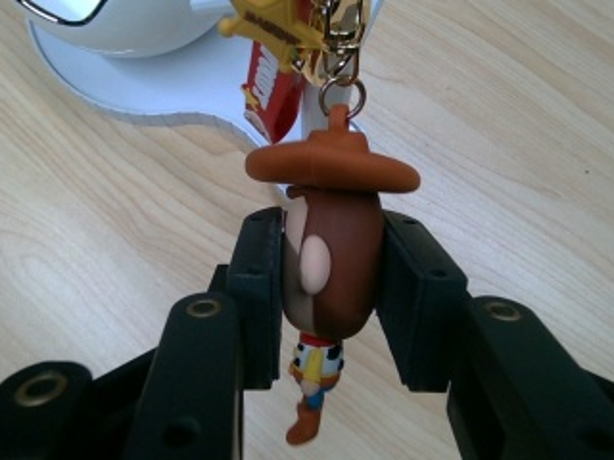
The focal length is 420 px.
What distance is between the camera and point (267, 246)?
0.290 feet

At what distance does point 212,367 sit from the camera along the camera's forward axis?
5.8 centimetres

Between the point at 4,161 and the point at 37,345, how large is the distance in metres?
0.111

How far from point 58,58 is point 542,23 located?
296 mm

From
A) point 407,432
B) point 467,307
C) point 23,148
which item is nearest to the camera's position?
point 467,307

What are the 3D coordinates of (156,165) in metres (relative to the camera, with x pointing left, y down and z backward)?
(0.089, -0.038, -0.244)

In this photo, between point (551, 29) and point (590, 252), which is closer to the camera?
point (590, 252)

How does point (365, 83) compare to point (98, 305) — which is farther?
point (365, 83)

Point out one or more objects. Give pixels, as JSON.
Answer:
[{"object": "gold star charm", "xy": [265, 22]}, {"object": "red tag", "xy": [271, 91]}]

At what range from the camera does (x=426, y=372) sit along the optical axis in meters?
0.081

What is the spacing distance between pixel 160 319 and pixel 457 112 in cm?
21.2

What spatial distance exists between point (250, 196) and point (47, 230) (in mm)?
120

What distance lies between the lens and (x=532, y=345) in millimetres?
64

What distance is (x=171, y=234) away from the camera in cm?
23.8

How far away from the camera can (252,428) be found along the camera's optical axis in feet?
0.726

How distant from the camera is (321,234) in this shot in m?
0.087

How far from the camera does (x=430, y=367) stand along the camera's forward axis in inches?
3.18

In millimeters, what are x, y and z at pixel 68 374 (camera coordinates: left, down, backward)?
(35, 21, -59)
